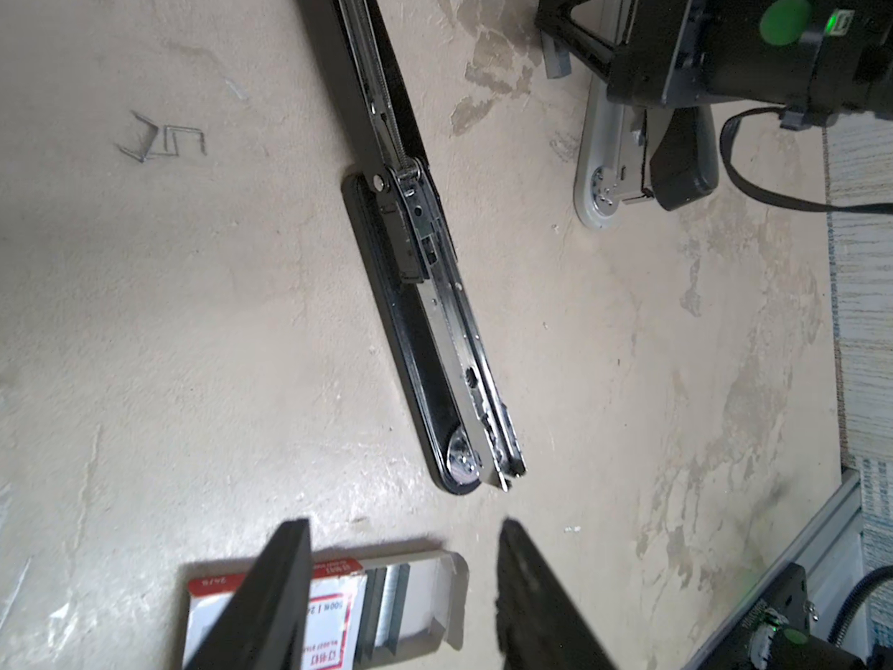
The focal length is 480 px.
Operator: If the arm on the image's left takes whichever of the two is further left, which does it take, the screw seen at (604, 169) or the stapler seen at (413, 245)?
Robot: the stapler
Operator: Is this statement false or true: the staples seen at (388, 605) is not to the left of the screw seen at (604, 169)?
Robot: false
